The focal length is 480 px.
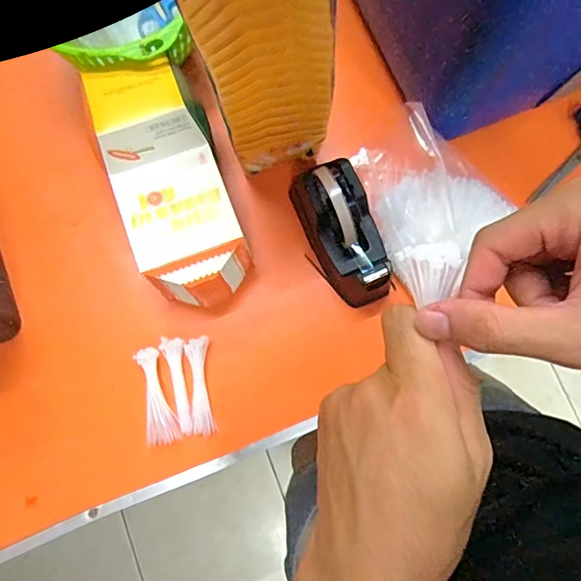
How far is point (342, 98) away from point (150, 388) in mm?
399

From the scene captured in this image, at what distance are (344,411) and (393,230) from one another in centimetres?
35.7

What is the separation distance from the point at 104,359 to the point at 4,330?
0.108 metres

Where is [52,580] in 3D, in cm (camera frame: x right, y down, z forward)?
(-59.3, 72.2, 120.3)

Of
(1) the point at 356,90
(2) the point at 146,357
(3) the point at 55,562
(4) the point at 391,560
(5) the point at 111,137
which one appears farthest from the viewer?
(3) the point at 55,562

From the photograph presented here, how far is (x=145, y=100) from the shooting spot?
0.473 metres

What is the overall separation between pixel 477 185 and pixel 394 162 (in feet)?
0.318

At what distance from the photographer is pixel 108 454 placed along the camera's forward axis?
1.763ft

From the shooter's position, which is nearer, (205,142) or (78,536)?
(205,142)

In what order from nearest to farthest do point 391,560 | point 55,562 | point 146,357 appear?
point 391,560, point 146,357, point 55,562

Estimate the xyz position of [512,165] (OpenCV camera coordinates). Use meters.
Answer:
(0.264, -0.149, 0.574)

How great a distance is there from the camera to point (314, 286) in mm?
544

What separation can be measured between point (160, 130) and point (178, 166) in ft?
0.125

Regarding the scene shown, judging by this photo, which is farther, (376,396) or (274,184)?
(274,184)

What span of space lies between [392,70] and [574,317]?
474 millimetres

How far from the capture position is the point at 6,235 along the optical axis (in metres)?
0.543

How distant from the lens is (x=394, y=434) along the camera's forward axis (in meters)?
0.199

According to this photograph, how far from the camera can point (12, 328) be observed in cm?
50.9

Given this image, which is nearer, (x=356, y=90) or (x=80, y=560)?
(x=356, y=90)

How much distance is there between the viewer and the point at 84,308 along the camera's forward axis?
1.832ft

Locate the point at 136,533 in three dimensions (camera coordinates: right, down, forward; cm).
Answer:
(-38.9, 61.2, 121.4)

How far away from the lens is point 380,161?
571 millimetres

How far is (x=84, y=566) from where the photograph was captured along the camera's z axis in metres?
1.210
